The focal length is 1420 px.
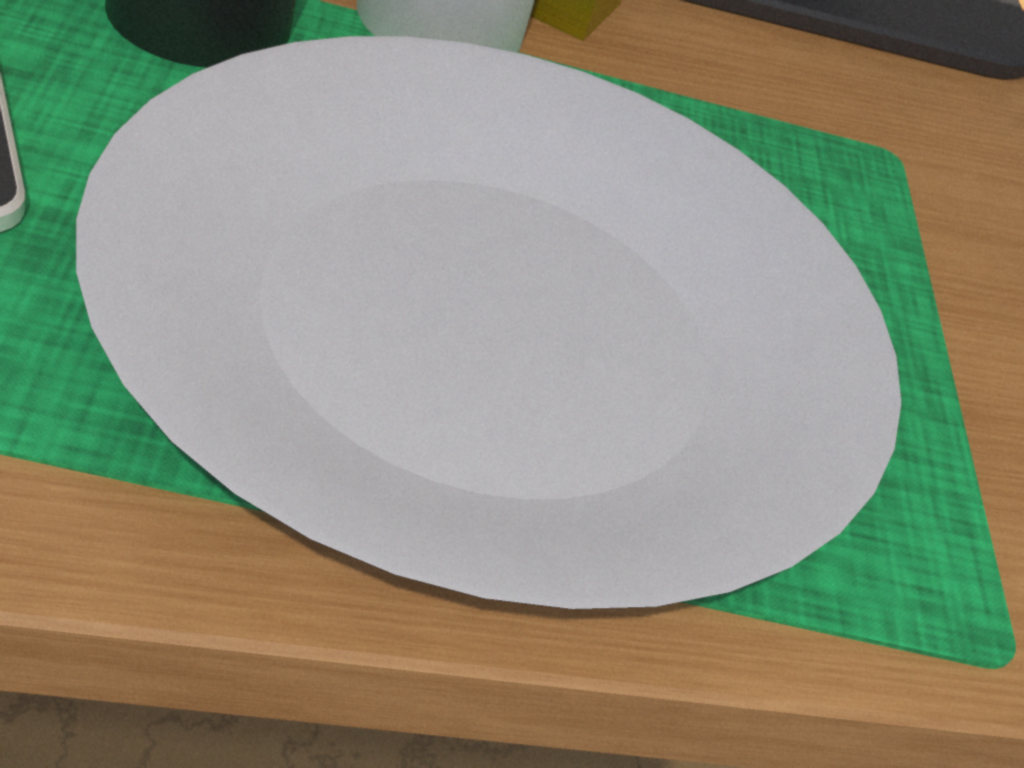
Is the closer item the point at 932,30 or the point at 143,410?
the point at 143,410

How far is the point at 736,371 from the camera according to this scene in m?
0.39

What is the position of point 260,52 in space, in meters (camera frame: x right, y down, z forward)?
(-0.074, -0.097, 0.417)

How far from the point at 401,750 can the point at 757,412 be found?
74.2 centimetres

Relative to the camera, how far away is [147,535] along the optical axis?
1.037 ft

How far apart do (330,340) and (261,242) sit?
3.9cm

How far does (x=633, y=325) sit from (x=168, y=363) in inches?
5.37

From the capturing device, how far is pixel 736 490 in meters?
0.35

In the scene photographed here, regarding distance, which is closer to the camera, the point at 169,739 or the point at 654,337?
the point at 654,337

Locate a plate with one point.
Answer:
(487, 322)

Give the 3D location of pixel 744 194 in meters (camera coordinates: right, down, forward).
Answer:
(0.071, -0.058, 0.435)

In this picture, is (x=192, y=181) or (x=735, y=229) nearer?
(x=192, y=181)

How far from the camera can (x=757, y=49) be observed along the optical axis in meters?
0.55

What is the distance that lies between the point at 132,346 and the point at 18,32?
6.42 inches

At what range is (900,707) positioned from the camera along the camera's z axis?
1.097ft

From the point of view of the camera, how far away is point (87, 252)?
338mm

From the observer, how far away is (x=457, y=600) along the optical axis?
0.32 meters

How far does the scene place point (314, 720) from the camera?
32.2 cm
